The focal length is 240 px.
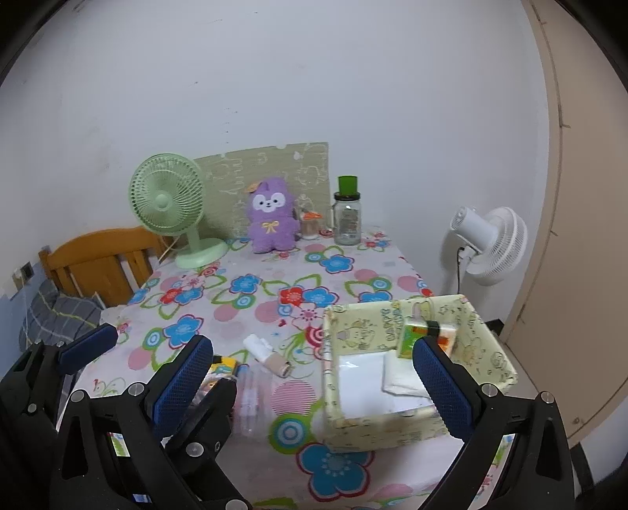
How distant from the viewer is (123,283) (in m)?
0.793

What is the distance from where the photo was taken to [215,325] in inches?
16.33

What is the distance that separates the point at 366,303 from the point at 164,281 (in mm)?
537

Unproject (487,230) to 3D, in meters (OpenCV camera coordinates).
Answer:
(0.565, -0.124, 0.625)

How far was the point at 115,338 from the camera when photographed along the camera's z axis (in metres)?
0.130

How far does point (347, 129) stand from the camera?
0.639 metres

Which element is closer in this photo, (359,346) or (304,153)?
(359,346)

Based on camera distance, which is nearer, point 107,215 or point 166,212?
point 166,212

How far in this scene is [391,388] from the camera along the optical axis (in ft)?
0.845

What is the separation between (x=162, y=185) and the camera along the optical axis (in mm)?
461

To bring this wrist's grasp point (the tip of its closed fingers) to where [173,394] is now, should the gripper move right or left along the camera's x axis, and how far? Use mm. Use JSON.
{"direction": "left", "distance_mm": 51}

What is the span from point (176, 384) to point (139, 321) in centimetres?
48.6

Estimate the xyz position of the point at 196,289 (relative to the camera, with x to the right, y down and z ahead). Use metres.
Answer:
(-0.275, 0.049, 0.525)

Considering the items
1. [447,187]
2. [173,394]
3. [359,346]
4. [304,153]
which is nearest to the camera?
[173,394]

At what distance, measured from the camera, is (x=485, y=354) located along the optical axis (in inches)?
8.36

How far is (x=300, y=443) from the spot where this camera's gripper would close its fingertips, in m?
0.192

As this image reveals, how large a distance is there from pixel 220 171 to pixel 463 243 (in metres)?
0.841

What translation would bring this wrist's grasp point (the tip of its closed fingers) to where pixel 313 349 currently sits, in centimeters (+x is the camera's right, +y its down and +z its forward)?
(0.1, 8.7, 22.8)

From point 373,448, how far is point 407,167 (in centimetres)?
76.8

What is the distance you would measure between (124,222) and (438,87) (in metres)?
1.218

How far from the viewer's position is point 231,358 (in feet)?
1.050

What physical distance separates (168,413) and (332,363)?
17.7cm

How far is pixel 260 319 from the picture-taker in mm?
426

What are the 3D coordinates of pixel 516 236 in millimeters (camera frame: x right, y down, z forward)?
(618, -98, 532)

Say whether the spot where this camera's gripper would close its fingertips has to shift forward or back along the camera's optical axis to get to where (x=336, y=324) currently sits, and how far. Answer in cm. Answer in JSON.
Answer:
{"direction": "forward", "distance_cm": 16.7}

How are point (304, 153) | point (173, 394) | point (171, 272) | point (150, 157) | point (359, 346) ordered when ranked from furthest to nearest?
point (304, 153) > point (171, 272) > point (150, 157) > point (359, 346) > point (173, 394)
